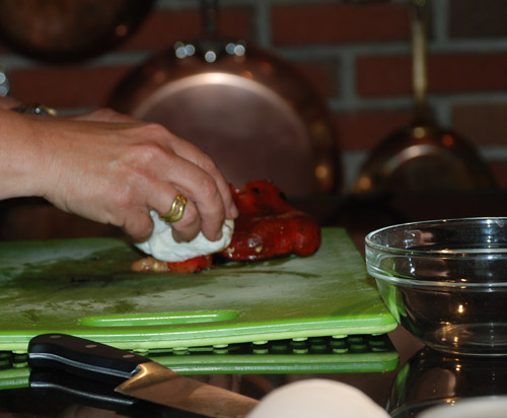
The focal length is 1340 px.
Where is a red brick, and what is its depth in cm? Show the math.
Location: (339, 23)
Endpoints: (272, 24), (408, 21)
Size in the image = sqrt((408 - 272)^2 + (24 - 21)^2) = 136 px
Physical size: about 21.1 cm
Depth = focal length * physical size / size in the image = 1340 * 21.1 / 136 = 207.9 cm
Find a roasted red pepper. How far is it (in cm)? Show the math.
Location: (254, 231)
Endpoints: (134, 270), (308, 215)
Size in the image = sqrt((308 - 134)^2 + (270 - 215)^2) = 182 px
Physical size: about 16.9 cm
Depth = focal length * physical size / size in the image = 1340 * 16.9 / 182 = 124.4 cm
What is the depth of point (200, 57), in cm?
183.2
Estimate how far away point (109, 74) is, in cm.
208.8
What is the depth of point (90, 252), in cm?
133.2
